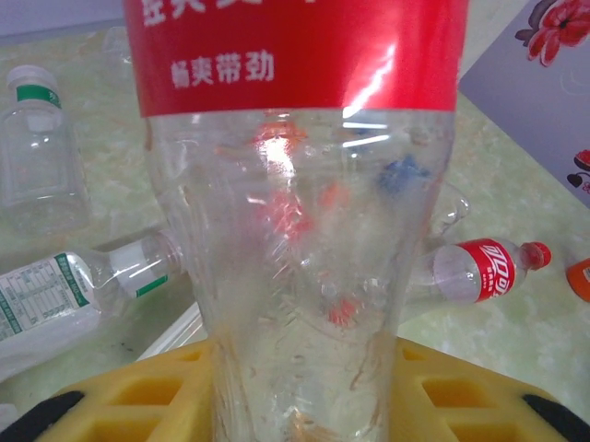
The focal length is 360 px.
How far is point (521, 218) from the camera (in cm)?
48.2
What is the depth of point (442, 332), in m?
0.363
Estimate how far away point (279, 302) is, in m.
0.066
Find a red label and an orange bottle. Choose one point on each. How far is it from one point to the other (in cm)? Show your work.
Red label: at (492, 258), depth: about 34.8 cm
Orange bottle: at (578, 273), depth: about 43.5 cm
Offset across the image: about 15.5 cm
Depth offset = 43.5 - 34.8 = 8.7 cm
Total distance = sqrt(offset across the image^2 + depth offset^2) = sqrt(15.5^2 + 8.7^2) = 17.8 cm
